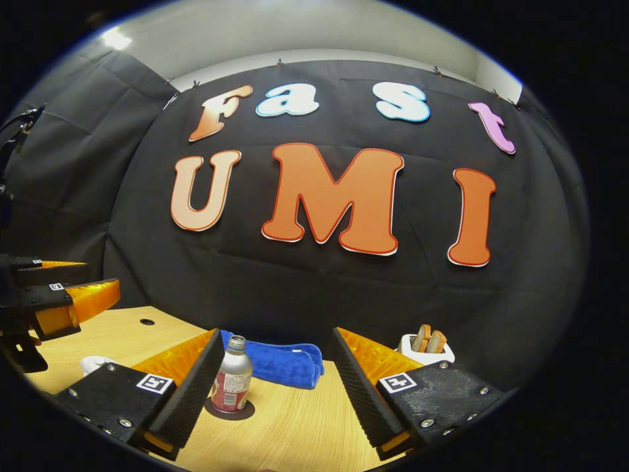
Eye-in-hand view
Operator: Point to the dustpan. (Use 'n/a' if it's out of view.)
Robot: n/a
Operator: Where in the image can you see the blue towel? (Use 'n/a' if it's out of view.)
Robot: <280, 364>
